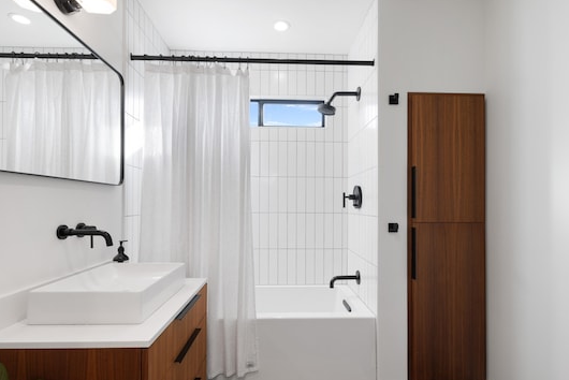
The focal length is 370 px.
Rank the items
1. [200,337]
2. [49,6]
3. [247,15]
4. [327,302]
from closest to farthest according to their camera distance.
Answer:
[49,6]
[200,337]
[247,15]
[327,302]

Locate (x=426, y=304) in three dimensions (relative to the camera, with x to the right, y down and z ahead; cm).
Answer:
(86, 70, 219)

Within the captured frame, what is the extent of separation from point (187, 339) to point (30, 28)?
4.55 ft

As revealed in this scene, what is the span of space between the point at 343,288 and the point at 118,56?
2314mm

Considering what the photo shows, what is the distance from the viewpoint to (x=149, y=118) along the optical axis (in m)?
2.21

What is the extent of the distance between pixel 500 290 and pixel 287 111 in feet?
7.33

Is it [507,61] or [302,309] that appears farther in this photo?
[302,309]

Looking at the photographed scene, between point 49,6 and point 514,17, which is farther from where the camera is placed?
point 514,17

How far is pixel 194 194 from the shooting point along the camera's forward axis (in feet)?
7.21

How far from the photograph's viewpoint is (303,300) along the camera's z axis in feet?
10.5

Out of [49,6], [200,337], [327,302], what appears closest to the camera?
[49,6]

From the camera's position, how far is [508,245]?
2.05 m

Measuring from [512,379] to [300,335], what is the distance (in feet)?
3.95

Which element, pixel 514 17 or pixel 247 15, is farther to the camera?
pixel 247 15

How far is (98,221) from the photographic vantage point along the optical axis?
1.88 meters

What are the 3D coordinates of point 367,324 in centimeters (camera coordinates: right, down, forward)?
(51, 83, 223)

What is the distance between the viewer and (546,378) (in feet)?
5.71

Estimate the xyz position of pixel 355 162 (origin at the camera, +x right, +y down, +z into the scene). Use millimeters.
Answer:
(574, -218, 2954)

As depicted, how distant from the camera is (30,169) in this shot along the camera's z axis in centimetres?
136

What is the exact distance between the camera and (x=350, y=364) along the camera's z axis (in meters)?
2.21

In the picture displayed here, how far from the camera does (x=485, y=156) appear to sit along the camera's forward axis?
7.43 feet

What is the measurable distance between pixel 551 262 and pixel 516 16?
134 cm

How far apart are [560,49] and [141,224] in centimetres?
233
